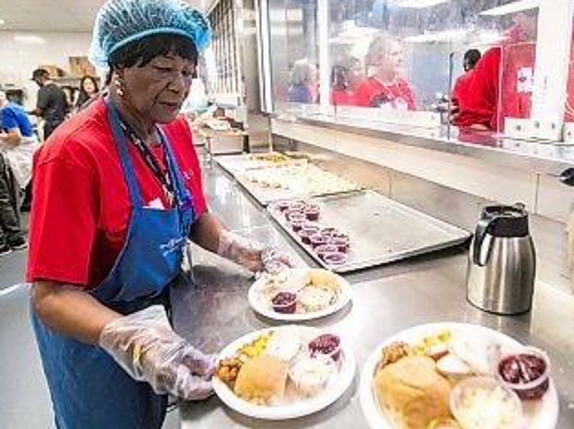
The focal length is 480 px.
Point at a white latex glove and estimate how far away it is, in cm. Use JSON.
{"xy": [158, 355], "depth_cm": 69.2}
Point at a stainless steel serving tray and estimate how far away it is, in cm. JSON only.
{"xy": [377, 229], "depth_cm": 135.0}
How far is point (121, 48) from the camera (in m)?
0.890
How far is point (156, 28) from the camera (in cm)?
88.2
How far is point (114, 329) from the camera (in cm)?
72.7
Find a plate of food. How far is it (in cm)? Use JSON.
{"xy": [459, 395], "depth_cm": 57.7}
